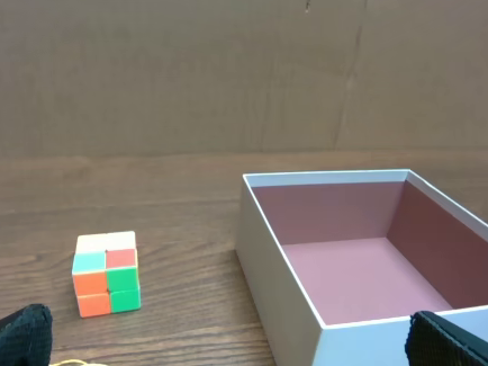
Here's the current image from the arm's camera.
(1) Test item: indicate whether the cube seen at 104,271 is located left or right of the gripper.
Solution: left
(2) Say whether the arm needs to shift left or right to align with the box seen at 363,250.
Solution: right
(3) Along the gripper's pointing direction, how far is the fingertip plane from the box seen at 363,250?
Solution: about 27.5 cm
